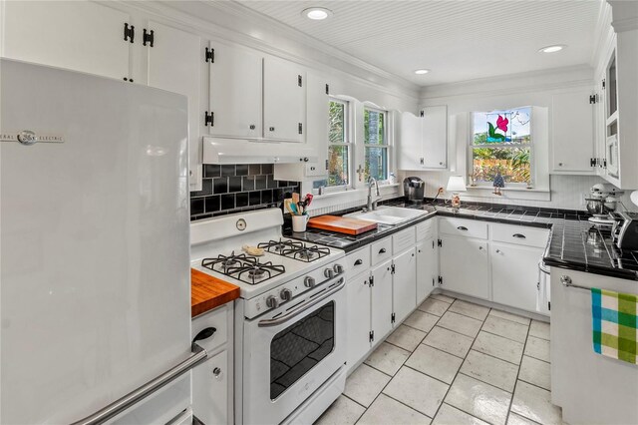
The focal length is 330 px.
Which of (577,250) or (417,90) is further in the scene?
(417,90)

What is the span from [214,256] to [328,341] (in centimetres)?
87

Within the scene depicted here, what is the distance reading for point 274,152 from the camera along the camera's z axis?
2.11 meters

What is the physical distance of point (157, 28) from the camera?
1.65m

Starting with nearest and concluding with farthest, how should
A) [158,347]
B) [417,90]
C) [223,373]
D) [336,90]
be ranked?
[158,347], [223,373], [336,90], [417,90]

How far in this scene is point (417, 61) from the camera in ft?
10.8

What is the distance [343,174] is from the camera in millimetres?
3463

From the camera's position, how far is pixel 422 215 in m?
3.37

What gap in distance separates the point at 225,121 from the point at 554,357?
2447 millimetres

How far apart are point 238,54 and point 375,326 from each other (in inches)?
85.9

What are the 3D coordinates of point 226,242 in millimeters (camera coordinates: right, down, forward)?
(-602, 199, 2156)

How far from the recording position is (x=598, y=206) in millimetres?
2895

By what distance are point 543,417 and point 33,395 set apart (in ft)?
8.40

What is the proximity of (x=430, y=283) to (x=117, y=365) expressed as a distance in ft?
10.6

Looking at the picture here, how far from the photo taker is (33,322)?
0.78 metres

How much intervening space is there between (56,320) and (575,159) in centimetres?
420

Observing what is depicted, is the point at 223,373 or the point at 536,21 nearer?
the point at 223,373

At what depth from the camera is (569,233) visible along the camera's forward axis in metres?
2.68

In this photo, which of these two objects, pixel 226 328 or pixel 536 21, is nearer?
pixel 226 328

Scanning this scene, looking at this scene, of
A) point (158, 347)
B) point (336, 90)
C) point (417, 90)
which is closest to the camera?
point (158, 347)

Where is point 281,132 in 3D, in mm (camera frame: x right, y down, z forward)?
(-263, -565, 2322)

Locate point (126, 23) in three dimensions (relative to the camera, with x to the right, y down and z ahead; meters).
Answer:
(-0.90, -0.88, 1.54)

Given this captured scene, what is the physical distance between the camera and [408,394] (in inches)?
88.5
